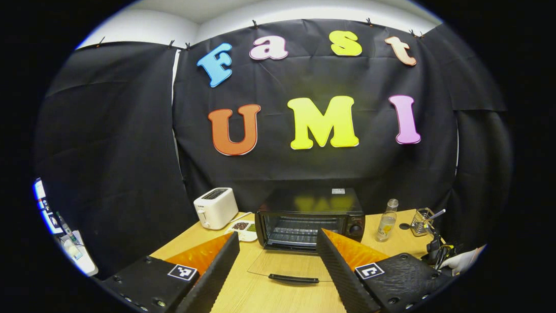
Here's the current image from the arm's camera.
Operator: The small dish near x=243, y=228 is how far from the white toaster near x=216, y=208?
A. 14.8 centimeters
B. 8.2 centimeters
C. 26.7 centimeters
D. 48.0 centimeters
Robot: A. 14.8 centimeters
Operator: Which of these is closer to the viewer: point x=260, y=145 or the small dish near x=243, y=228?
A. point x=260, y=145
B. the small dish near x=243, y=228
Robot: B. the small dish near x=243, y=228
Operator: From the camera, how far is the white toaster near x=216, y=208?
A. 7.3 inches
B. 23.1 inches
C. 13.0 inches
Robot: B. 23.1 inches
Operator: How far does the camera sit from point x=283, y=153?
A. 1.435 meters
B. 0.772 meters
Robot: B. 0.772 meters
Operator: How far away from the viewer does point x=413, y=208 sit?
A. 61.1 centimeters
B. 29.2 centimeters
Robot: A. 61.1 centimeters
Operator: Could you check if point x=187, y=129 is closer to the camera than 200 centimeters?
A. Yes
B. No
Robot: A. Yes
